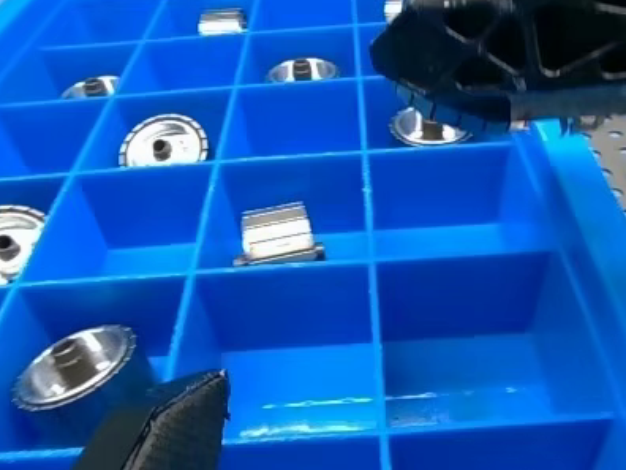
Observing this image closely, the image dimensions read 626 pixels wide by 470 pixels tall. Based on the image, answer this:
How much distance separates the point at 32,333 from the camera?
0.596 ft

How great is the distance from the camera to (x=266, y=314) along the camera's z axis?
7.29 inches

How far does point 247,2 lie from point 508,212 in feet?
0.649

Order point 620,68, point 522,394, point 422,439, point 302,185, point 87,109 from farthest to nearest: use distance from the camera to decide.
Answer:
1. point 87,109
2. point 302,185
3. point 522,394
4. point 422,439
5. point 620,68

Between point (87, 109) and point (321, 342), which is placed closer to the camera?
point (321, 342)

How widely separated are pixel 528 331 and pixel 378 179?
0.073m

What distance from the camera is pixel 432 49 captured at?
0.101 metres

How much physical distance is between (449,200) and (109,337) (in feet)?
0.399

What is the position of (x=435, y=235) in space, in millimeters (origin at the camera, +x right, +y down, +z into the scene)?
(45, 0, 225)

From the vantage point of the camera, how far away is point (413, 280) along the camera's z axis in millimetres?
174

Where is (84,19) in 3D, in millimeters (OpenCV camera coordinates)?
(-118, -112, 347)

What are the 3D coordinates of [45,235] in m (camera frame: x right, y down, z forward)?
(-0.082, 0.000, 0.199)

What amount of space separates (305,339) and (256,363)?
0.66 inches

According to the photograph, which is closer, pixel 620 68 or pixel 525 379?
pixel 620 68

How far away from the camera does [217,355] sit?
189mm

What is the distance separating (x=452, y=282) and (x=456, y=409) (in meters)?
0.036

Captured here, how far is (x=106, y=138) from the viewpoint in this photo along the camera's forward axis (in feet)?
0.823

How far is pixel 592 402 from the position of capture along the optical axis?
5.37 inches

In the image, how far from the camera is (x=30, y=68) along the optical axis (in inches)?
11.79

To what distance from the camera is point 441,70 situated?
0.103 metres

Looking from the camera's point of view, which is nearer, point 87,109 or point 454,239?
point 454,239

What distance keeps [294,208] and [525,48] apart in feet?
0.370

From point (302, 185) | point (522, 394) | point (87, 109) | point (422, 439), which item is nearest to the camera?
point (422, 439)
